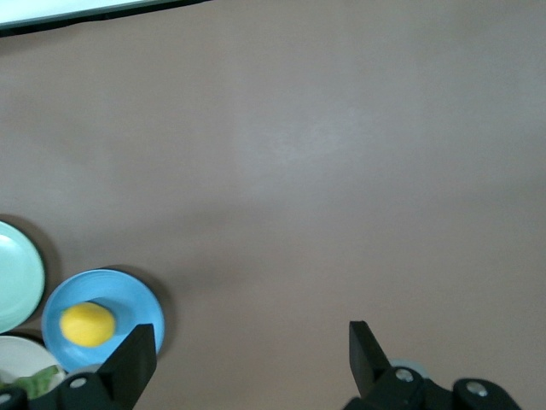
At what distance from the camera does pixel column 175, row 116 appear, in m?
0.561 meters
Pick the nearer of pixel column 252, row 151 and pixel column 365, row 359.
Pixel column 365, row 359
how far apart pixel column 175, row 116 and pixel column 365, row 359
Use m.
0.528 meters
